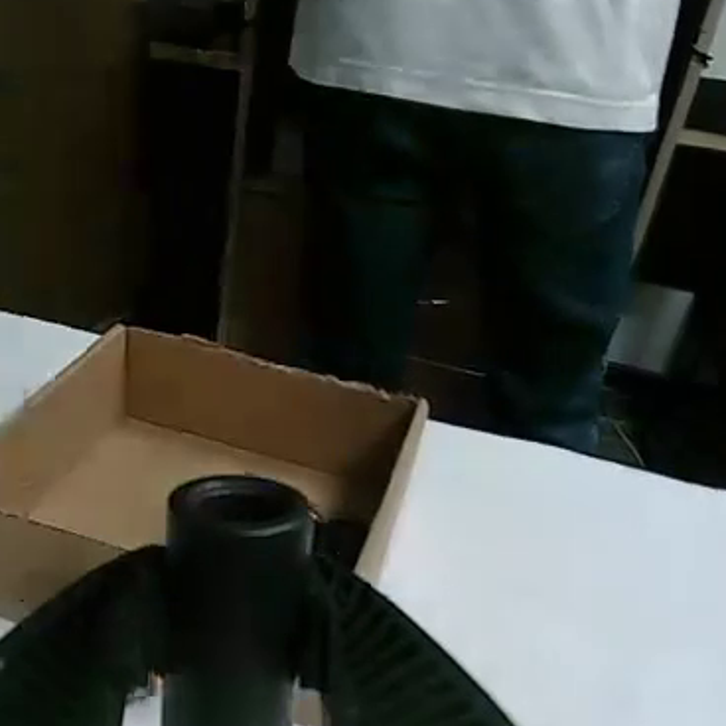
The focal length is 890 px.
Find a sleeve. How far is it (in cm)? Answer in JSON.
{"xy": [235, 652], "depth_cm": 13.0}
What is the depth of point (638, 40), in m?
0.853
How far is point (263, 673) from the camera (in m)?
0.133
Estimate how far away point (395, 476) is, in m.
0.380
